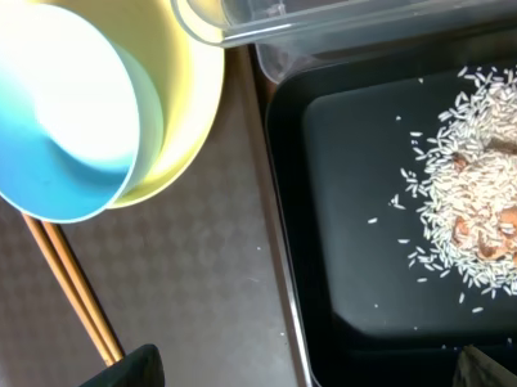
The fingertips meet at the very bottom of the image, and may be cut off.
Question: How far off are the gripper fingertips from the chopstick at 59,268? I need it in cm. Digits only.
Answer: 28.8

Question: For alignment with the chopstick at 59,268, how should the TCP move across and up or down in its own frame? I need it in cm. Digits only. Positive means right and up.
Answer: [-18.7, -8.6]

